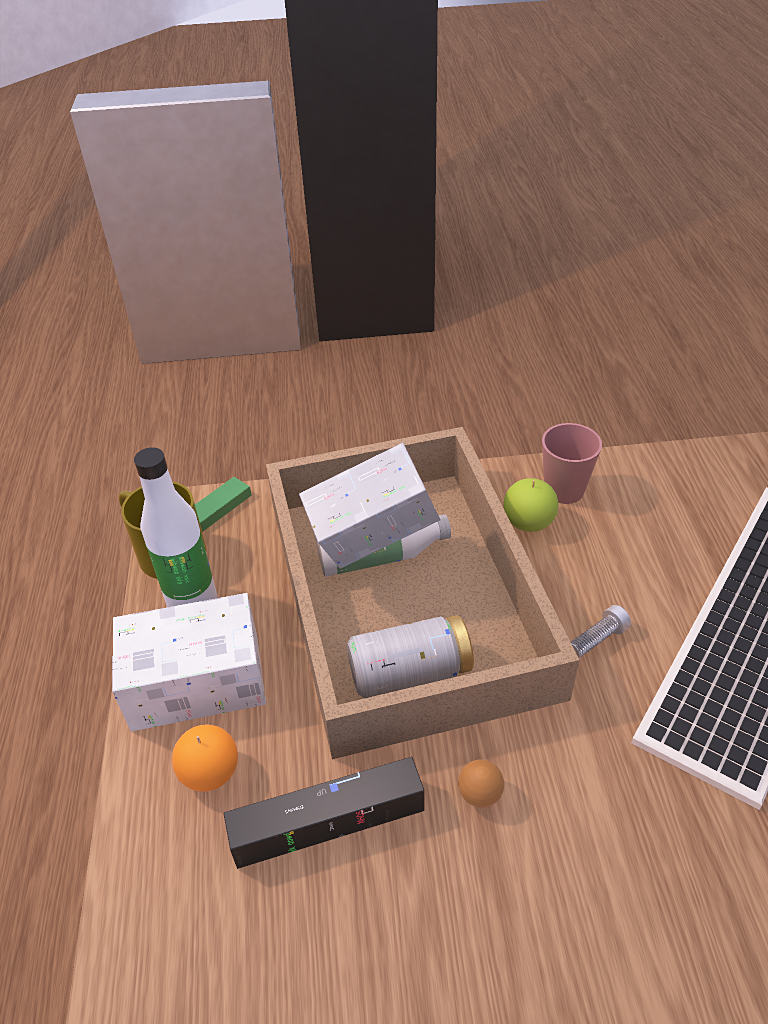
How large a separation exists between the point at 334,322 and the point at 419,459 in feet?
4.67

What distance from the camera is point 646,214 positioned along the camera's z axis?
2978 mm

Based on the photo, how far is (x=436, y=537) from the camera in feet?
3.44

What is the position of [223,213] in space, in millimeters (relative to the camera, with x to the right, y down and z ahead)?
(-402, -748, 2160)

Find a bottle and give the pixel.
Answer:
(172, 535)

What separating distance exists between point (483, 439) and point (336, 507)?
1285 mm

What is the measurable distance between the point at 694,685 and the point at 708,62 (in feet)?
13.13

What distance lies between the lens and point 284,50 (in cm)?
429.9

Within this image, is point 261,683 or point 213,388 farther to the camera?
point 213,388

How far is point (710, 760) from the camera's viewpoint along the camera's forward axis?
0.85 metres

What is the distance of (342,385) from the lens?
7.711 feet

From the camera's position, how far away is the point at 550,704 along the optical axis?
2.998ft

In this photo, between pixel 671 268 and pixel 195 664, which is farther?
pixel 671 268

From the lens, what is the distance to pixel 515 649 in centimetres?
96.4

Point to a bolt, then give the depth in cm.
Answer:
(602, 629), 95.5 cm

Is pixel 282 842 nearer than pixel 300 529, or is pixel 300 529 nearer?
pixel 282 842

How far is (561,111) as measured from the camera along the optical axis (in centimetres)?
364.0

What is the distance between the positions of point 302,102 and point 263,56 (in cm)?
259.6

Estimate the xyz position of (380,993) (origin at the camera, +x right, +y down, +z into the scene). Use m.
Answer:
(-0.003, 0.406, 0.726)
